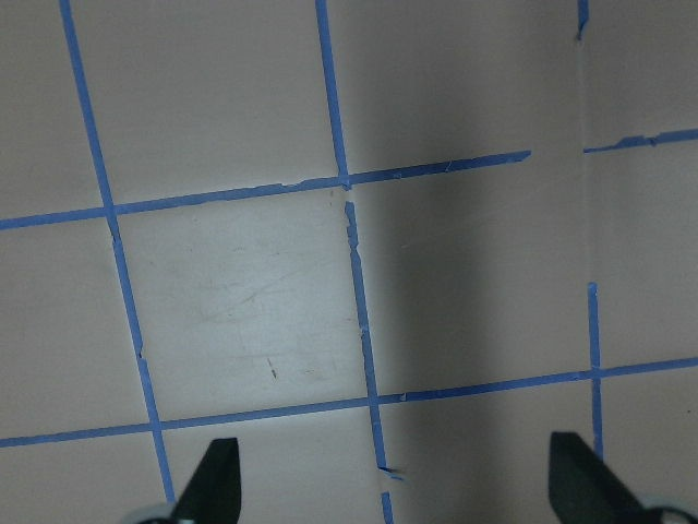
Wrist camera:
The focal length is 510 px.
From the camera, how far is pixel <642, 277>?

0.526 meters

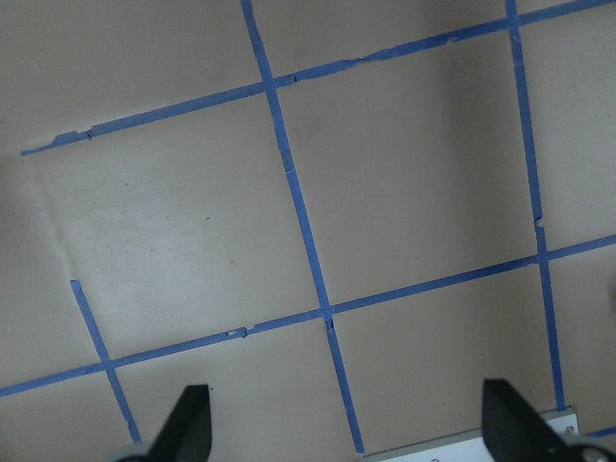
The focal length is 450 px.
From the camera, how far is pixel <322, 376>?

0.505 meters

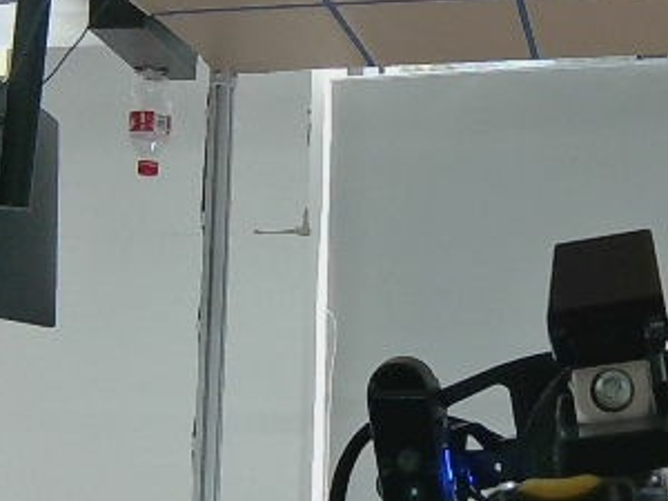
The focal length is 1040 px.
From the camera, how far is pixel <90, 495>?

2.665 meters

